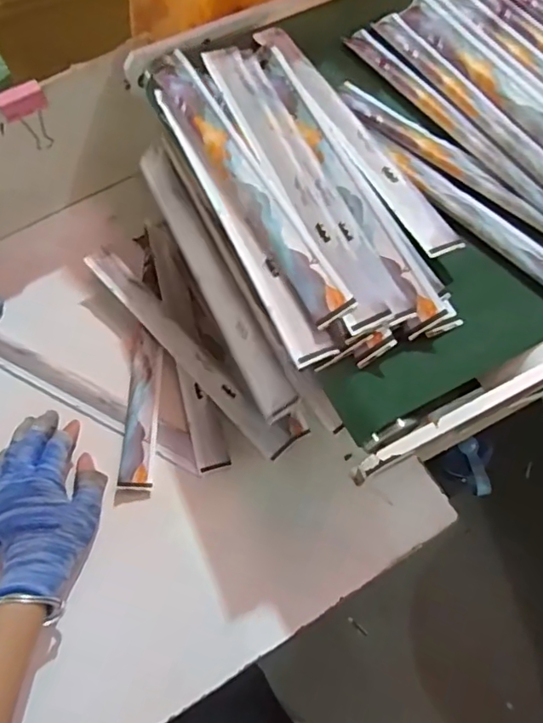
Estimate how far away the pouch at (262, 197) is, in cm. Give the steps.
Edges: (156, 62), (334, 319)
Real span ≈ 23.7 cm
Span in pixels = √((334 - 156)² + (319 - 62)²) = 313 px
Focal length ≈ 560 px
Depth = focal length × real span / span in pixels = 560 × 23.7 / 313 = 42.4 cm
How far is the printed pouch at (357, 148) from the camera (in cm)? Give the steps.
Edges: (261, 32), (449, 252)
Real span ≈ 23.0 cm
Span in pixels = √((449 - 261)² + (252 - 32)²) = 289 px
Depth = focal length × real span / span in pixels = 560 × 23.0 / 289 = 44.6 cm
